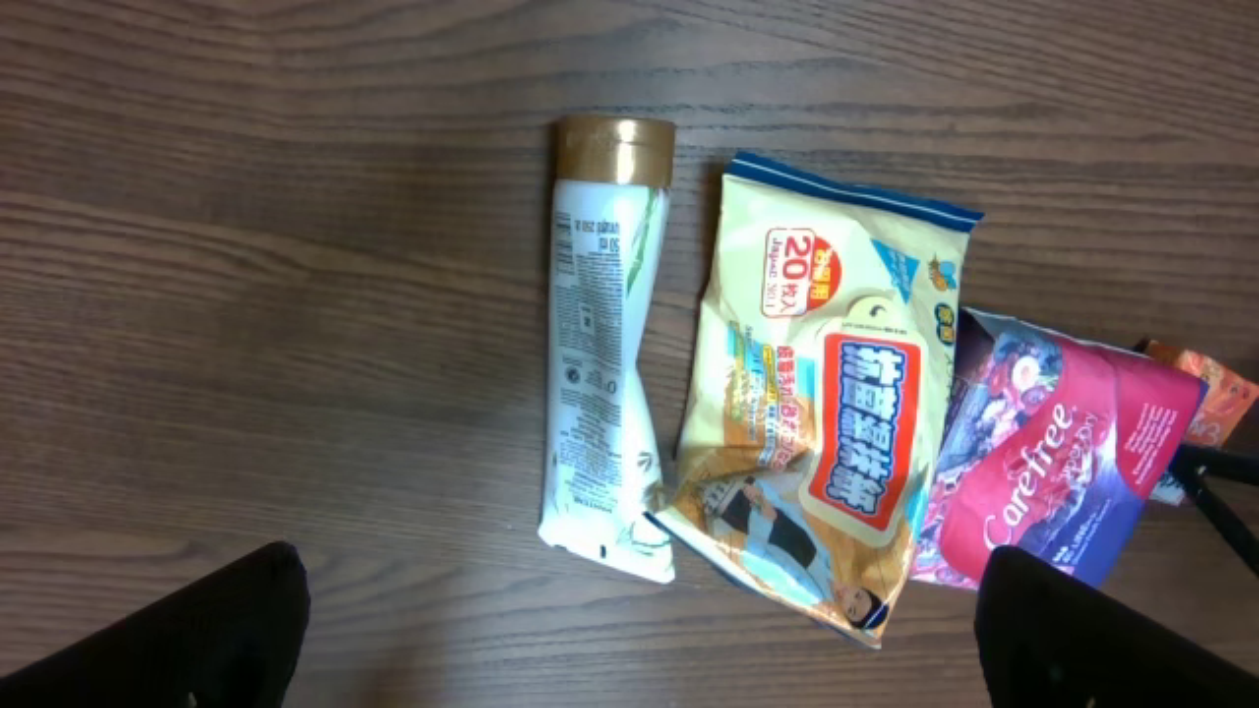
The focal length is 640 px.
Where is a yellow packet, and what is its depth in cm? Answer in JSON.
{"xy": [829, 311], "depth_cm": 27.6}
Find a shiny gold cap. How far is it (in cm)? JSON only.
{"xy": [614, 148], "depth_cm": 24.5}
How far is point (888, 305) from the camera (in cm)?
27.0
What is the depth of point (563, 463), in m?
0.299
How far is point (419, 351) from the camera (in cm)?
30.6
